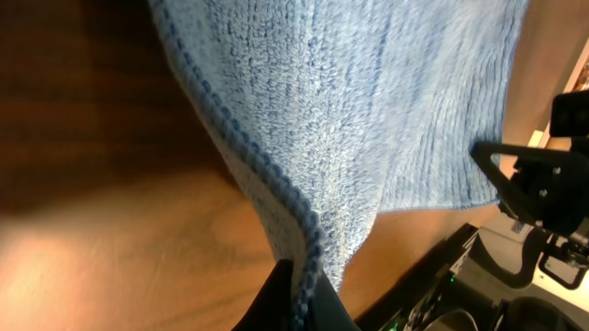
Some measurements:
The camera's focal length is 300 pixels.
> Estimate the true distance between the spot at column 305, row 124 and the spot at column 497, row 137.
approximately 8.5 inches
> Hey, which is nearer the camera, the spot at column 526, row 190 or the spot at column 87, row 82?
the spot at column 87, row 82
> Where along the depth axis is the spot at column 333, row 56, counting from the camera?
approximately 5.0 inches
